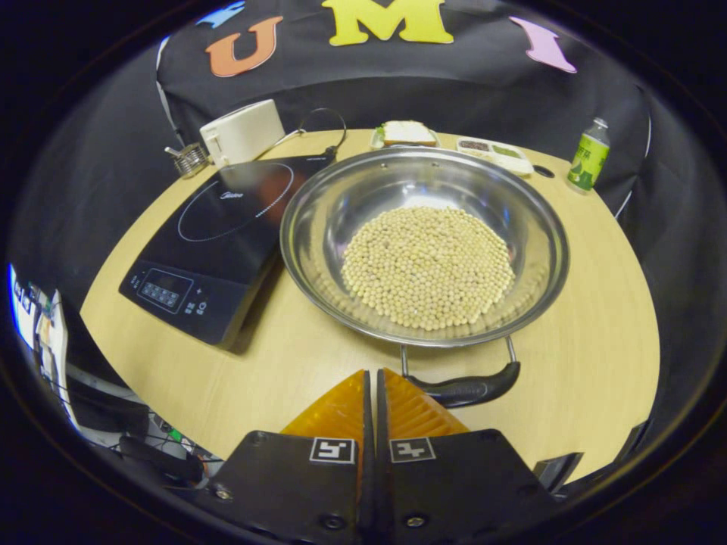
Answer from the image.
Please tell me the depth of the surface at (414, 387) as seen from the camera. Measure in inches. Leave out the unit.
4.7
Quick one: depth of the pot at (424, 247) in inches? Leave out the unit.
10.4
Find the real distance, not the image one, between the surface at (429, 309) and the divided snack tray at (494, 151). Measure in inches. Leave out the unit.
18.5
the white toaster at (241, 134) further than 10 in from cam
Yes
